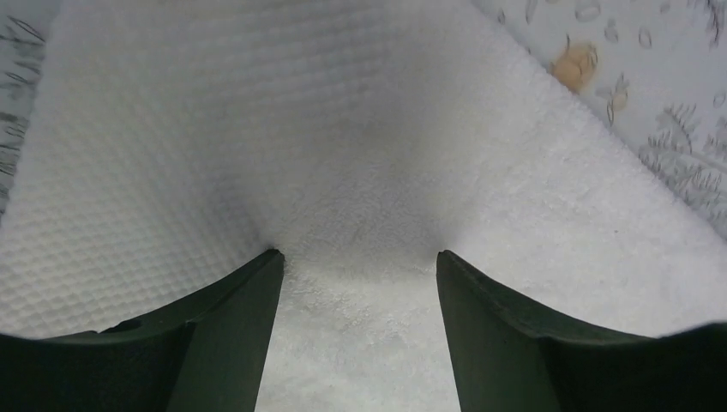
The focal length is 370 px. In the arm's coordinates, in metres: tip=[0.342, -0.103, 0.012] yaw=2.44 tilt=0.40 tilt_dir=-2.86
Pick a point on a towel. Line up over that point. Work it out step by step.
Towel: pixel (349, 132)
Going straight down, the gripper lands at: (357, 252)
Gap right in the image: about -0.001 m
Gap up in the image: about 0.050 m
Image right, in the arm's axes = (cos(yaw), sin(yaw)) = (cos(2.44), sin(2.44)) = (-0.764, 0.645)
Image up, in the arm's axes = (-sin(yaw), cos(yaw)) = (-0.645, -0.764)
Move = gap right * image right + gap up * image up = -0.001 * (-0.764, 0.645) + 0.050 * (-0.645, -0.764) = (-0.031, -0.039) m
Target = tip + move = (0.342, -0.103) + (-0.031, -0.039) = (0.311, -0.142) m
Distance to move = sqrt((-0.031)^2 + (-0.039)^2) = 0.050 m
Already lined up (within 0.02 m)? 0.050 >= 0.02, so no
